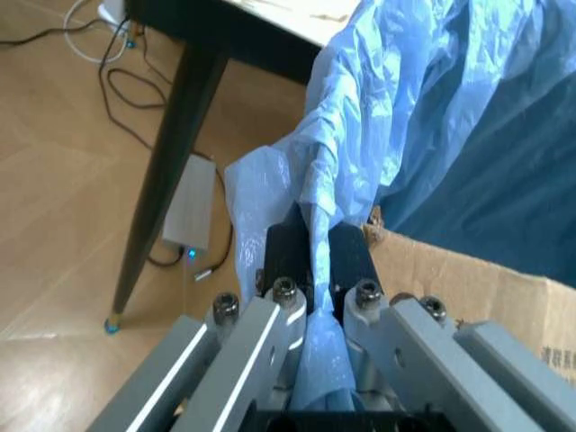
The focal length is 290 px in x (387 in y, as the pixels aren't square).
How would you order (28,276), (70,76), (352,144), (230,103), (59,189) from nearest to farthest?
(352,144), (28,276), (59,189), (70,76), (230,103)

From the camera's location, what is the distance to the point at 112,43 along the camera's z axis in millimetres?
1010

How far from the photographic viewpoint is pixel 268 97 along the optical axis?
52.45 inches

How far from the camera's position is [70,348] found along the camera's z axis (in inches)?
26.83

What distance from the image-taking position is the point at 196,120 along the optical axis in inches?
13.81

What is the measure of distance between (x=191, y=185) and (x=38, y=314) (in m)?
0.452

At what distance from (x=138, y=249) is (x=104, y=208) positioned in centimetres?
40.9

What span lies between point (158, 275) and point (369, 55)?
2.731ft

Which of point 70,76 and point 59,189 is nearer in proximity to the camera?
point 59,189

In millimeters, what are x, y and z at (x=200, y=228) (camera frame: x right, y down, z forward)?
(-267, 25, 902)

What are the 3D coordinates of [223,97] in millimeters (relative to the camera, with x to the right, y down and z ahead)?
(-258, -370, 1193)

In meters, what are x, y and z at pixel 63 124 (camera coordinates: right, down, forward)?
(-0.652, -0.204, 0.841)

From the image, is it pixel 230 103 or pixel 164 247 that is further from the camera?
pixel 230 103

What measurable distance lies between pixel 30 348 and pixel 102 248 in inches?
8.75

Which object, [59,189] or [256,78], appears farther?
[256,78]

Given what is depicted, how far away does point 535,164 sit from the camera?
0.593 feet

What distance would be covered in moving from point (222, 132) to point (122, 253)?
0.503 metres

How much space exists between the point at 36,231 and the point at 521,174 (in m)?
0.948

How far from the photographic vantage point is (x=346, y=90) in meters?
0.123

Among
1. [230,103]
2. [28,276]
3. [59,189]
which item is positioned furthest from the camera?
[230,103]

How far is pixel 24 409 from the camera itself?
61.2 centimetres

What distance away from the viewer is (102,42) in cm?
99.2

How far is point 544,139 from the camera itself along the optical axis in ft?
0.586
